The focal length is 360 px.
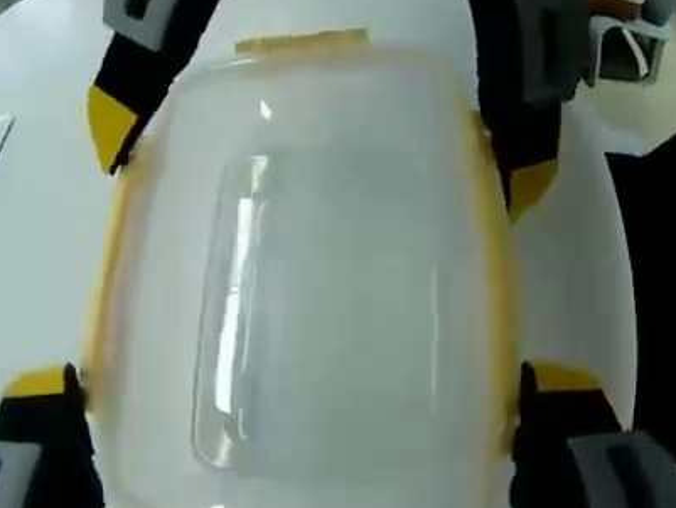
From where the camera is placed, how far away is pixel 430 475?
152mm

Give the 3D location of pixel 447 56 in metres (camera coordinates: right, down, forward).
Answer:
(0.086, -0.143, 0.227)

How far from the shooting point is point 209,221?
0.662ft

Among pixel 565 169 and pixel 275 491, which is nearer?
pixel 275 491

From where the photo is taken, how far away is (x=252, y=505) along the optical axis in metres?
0.152

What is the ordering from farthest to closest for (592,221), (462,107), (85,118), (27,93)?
(27,93)
(85,118)
(462,107)
(592,221)

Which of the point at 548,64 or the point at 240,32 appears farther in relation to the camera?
the point at 240,32

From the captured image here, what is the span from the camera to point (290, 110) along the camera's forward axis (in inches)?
8.71

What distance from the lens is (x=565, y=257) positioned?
0.178 m

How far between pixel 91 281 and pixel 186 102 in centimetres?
15.0

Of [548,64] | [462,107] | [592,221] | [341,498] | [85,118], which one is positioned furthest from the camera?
[85,118]

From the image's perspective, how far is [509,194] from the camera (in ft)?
0.390

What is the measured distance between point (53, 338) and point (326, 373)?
0.625ft

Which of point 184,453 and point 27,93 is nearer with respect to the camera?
point 184,453

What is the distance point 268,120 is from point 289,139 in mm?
22

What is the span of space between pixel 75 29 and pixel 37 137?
8.00 inches

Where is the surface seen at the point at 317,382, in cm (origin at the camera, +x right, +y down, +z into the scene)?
(-0.9, 6.5, 17.1)

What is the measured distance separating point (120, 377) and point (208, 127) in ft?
0.579

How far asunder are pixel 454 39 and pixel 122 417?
13.87 inches

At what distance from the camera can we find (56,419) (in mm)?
59

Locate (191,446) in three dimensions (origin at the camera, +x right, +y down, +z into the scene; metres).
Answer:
(-0.076, 0.109, 0.164)

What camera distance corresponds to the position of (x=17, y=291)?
197 mm

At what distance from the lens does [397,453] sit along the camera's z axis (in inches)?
6.20
